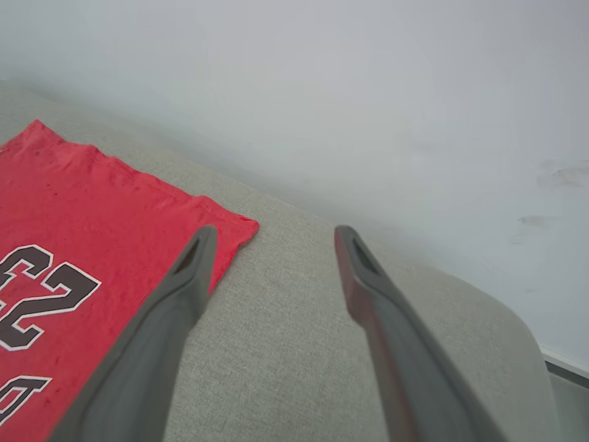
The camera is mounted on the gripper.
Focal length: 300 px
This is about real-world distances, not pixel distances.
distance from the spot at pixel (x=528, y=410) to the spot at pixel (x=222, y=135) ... 583mm
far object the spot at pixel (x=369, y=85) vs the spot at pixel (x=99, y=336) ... The spot at pixel (x=369, y=85)
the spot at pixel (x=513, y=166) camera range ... 440mm
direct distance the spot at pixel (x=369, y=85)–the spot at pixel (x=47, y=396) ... 489mm
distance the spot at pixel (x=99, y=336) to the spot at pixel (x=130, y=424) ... 239mm
